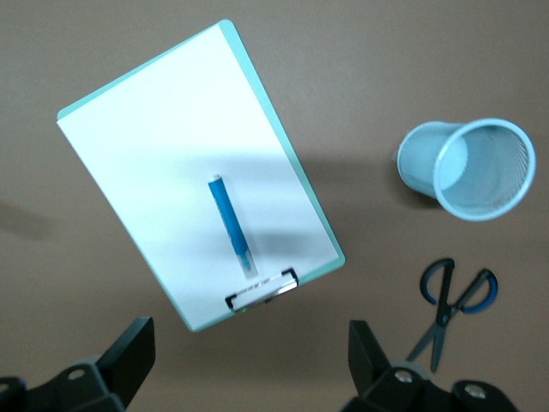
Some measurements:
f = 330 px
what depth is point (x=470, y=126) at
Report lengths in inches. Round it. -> roughly 11 in
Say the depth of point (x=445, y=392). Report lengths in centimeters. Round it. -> roughly 10 cm
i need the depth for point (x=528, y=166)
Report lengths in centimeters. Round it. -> roughly 29 cm
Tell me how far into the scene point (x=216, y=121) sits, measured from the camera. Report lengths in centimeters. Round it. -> roughly 37 cm
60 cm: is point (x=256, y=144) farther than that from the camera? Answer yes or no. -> no
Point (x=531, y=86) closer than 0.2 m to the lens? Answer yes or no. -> no
